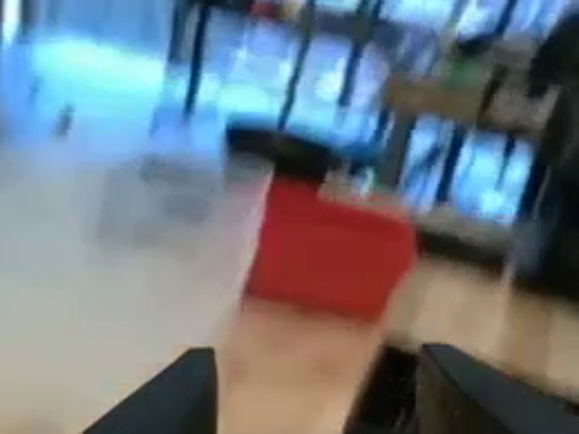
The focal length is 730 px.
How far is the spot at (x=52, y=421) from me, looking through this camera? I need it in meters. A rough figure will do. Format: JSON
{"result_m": 0.4}

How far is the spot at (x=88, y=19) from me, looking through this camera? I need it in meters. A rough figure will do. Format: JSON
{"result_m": 5.0}

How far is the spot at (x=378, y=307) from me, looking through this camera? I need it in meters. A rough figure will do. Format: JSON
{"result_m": 0.6}

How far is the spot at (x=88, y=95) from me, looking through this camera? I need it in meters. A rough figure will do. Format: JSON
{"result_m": 4.7}

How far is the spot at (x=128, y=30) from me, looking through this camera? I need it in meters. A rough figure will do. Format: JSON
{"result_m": 4.9}

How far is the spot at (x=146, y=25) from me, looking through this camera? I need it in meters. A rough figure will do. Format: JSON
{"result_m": 4.9}

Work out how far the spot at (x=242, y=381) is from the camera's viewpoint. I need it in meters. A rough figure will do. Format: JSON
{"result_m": 0.5}

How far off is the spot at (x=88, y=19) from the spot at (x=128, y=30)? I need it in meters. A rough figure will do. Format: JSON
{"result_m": 0.3}

